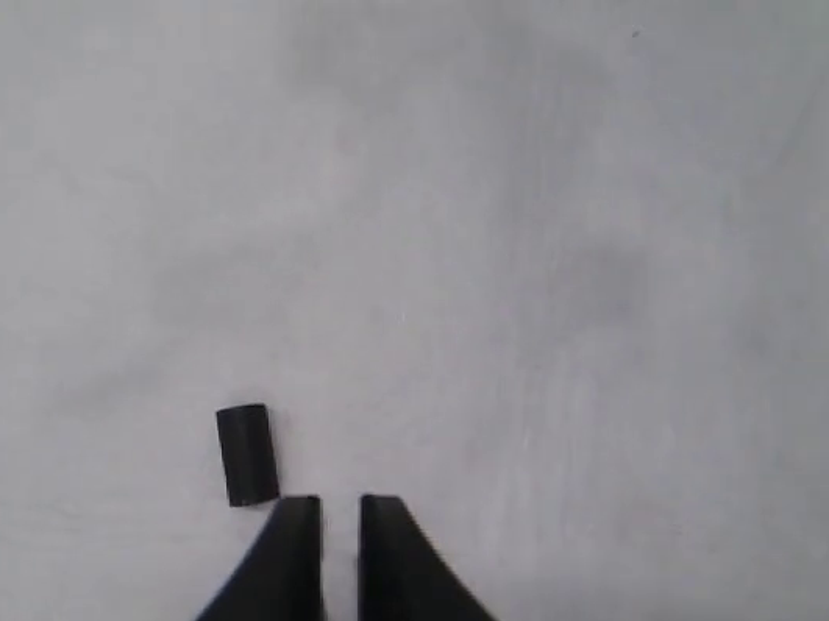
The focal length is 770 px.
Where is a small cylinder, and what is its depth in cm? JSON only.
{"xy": [244, 425], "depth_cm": 26.4}
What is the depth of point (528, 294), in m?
0.29
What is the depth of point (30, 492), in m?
0.27
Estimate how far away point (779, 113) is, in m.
0.31
